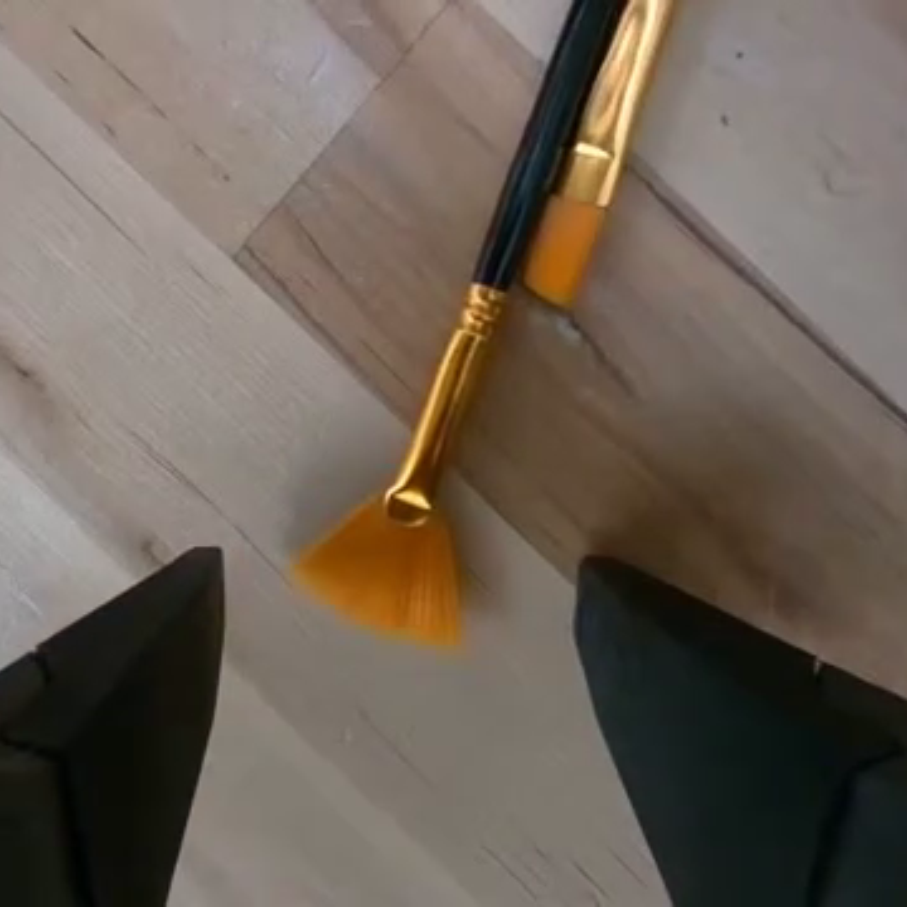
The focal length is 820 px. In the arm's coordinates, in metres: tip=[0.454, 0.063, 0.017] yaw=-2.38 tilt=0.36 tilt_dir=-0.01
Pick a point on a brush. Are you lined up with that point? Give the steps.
Brush: pixel (381, 565)
Where the gripper would land: (415, 604)
Error right in the image: about -0.004 m
Error up in the image: about 0.006 m
Image right, in the arm's axes = (cos(yaw), sin(yaw)) = (cos(-2.38), sin(-2.38)) = (-0.724, -0.690)
Image up, in the arm's axes = (-sin(yaw), cos(yaw)) = (0.690, -0.724)
Move = error right * image right + error up * image up = -0.004 * (-0.724, -0.690) + 0.006 * (0.690, -0.724) = (0.007, -0.002) m
Goal = tip + move = (0.454, 0.063) + (0.007, -0.002) = (0.461, 0.061) m
Distance to move = sqrt(0.007^2 + (-0.002)^2) = 0.007 m
Lined up (within 0.02 m)? 0.007 < 0.02, so yes
